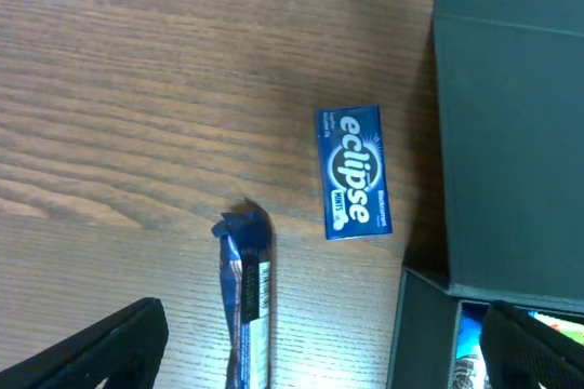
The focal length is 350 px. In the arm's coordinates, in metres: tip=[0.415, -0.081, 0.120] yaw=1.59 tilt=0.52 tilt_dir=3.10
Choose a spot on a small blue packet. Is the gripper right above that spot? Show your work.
Small blue packet: pixel (347, 125)
Where the gripper would land: (311, 261)
Error right in the picture ≈ 0.019 m
Error up in the picture ≈ 0.082 m
Picture right, in the arm's axes = (cos(yaw), sin(yaw)) = (cos(1.59), sin(1.59)) = (-0.019, 1.000)
Picture up, in the arm's axes = (-sin(yaw), cos(yaw)) = (-1.000, -0.019)
Move = error right · picture right + error up · picture up = 0.019 · (-0.019, 1.000) + 0.082 · (-1.000, -0.019) = (-0.082, 0.017) m
Target = tip + move = (0.415, -0.081) + (-0.082, 0.017) = (0.333, -0.064) m
Distance to move = √((-0.082)² + 0.017²) = 0.084 m
Lined up (within 0.02 m)? 0.084 ≥ 0.02, so no
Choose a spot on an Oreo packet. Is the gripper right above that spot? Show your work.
Oreo packet: pixel (242, 231)
Where the gripper would land: (311, 261)
Error right in the picture ≈ -0.040 m
Error up in the picture ≈ 0.020 m
Picture right, in the arm's axes = (cos(yaw), sin(yaw)) = (cos(1.59), sin(1.59)) = (-0.019, 1.000)
Picture up, in the arm's axes = (-sin(yaw), cos(yaw)) = (-1.000, -0.019)
Move = error right · picture right + error up · picture up = -0.040 · (-0.019, 1.000) + 0.020 · (-1.000, -0.019) = (-0.019, -0.040) m
Target = tip + move = (0.415, -0.081) + (-0.019, -0.040) = (0.396, -0.121) m
Distance to move = √((-0.019)² + (-0.040)²) = 0.044 m
Lined up (within 0.02 m)? 0.044 ≥ 0.02, so no
